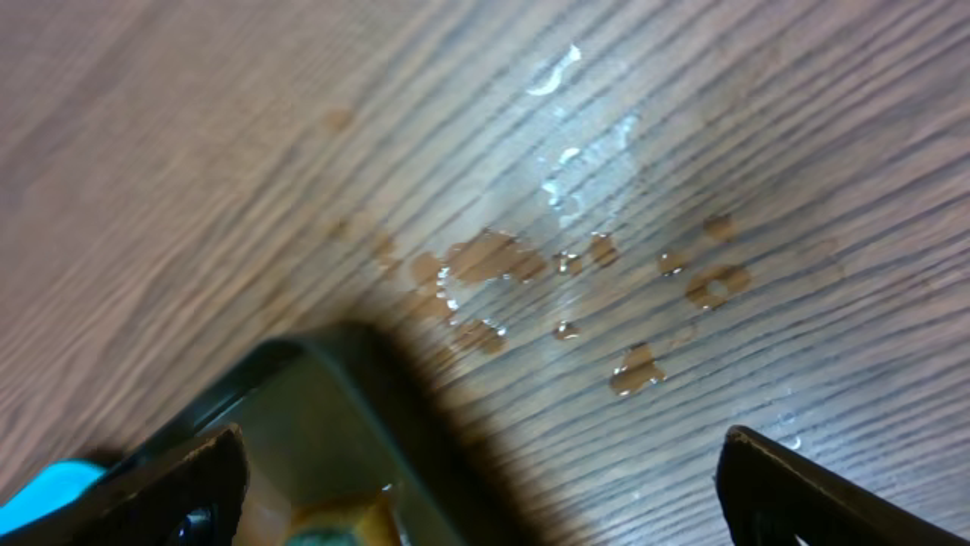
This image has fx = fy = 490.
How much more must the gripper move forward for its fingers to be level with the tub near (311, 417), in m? 0.109 m
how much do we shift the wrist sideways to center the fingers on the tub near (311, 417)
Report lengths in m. Left by 0.080 m
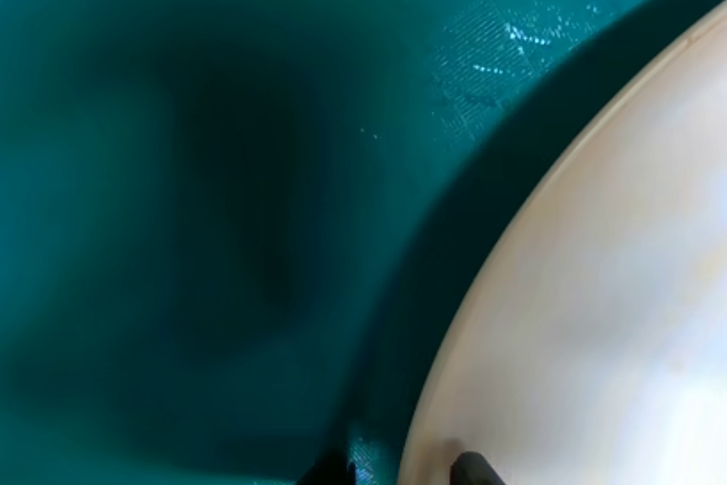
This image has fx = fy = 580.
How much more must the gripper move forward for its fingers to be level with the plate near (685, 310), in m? 0.014 m
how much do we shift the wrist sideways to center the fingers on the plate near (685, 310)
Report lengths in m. Right by 0.049 m
